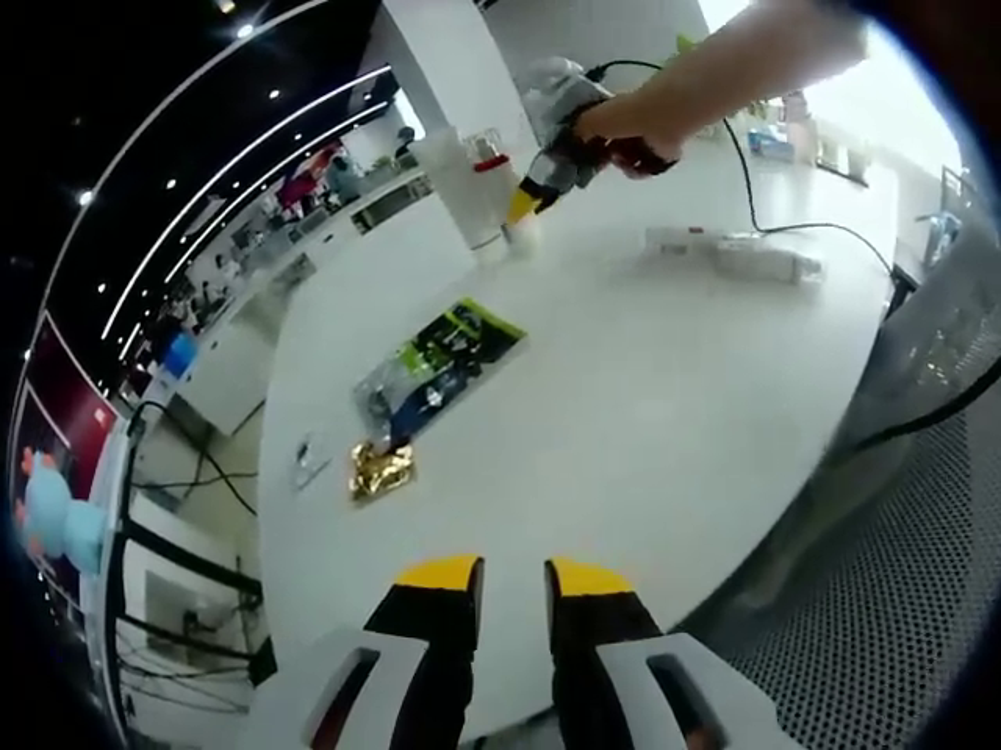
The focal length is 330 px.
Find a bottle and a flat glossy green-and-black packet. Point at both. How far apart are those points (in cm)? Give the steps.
Bottle: at (495, 183), depth ~ 30.9 cm
Flat glossy green-and-black packet: at (434, 363), depth ~ 29.5 cm
Gap across the image ~ 21.7 cm
Depth gap = 30.9 - 29.5 = 1.4 cm
Distance = sqrt(gap across the image**2 + depth gap**2) = sqrt(21.7**2 + 1.4**2) = 21.7 cm
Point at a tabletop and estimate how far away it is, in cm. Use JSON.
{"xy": [657, 407], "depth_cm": 19.7}
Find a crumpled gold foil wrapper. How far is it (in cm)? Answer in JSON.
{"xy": [377, 467], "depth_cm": 24.4}
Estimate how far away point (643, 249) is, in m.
0.307
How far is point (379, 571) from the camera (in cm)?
19.2
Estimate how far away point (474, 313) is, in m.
0.323
